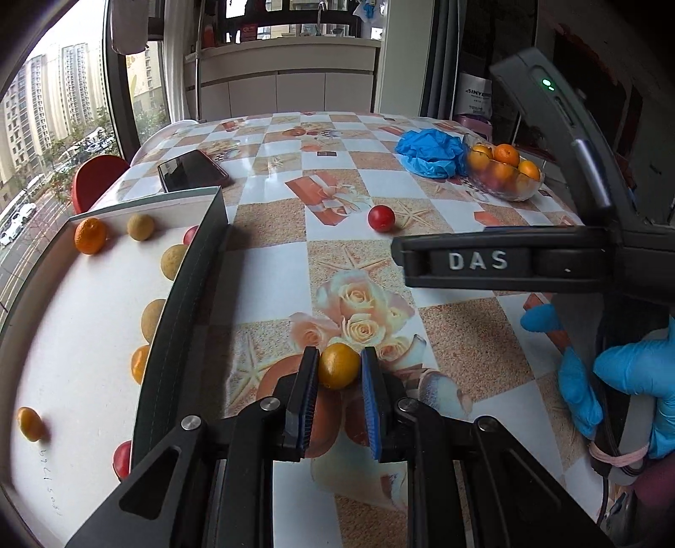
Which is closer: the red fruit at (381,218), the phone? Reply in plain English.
The nearer one is the red fruit.
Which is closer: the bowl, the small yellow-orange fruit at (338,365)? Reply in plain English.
The nearer one is the small yellow-orange fruit.
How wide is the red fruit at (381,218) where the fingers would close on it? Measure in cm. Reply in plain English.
Somewhere near 2.2cm.
